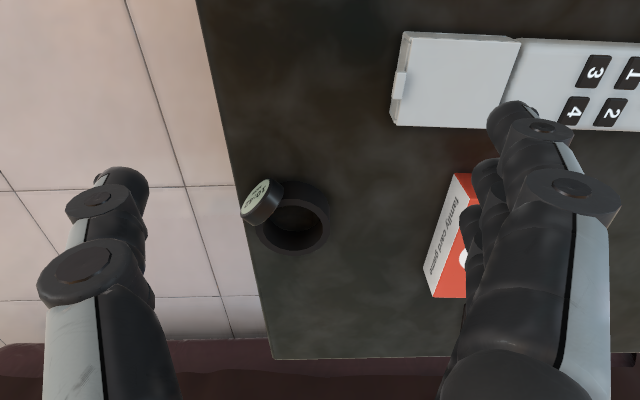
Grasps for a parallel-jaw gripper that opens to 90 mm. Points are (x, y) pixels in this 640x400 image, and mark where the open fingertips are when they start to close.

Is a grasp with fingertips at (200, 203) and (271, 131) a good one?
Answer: No

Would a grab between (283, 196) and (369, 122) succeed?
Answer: No

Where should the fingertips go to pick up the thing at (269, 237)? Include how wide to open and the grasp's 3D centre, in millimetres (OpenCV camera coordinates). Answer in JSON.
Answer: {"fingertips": [[231, 207], [341, 219]], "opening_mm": 90, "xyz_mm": [-27, 11, 270]}

